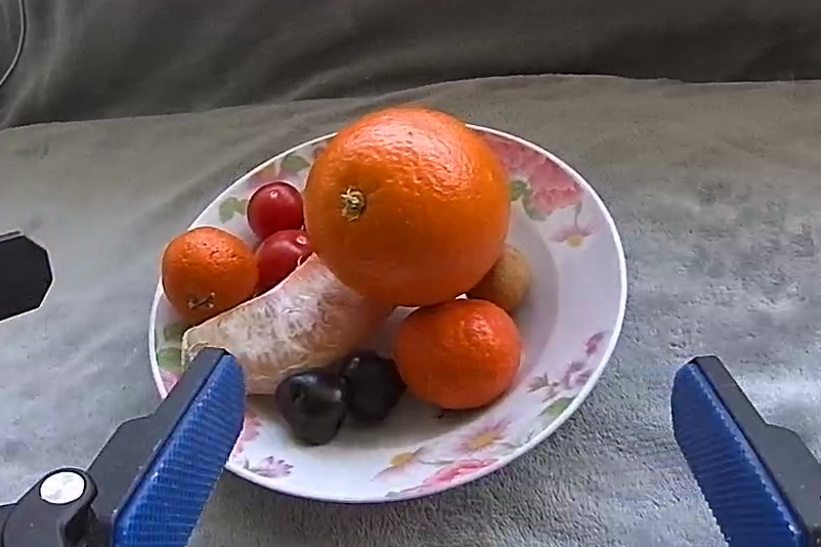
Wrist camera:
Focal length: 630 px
[request] Seen from the reverse side of a transparent slide of this photo, which side of the brownish oval fruit @ column 509, row 282 is the red cherry tomato @ column 275, row 204 on: left or right?
[reply] right
[request] Would the red cherry tomato @ column 275, row 204 mostly fit inside a crop of the image's left half?
[reply] yes
[request] Would the red cherry tomato @ column 275, row 204 need a longer hook than the large glossy orange @ column 406, row 208 to pull it in to the camera?
[reply] yes
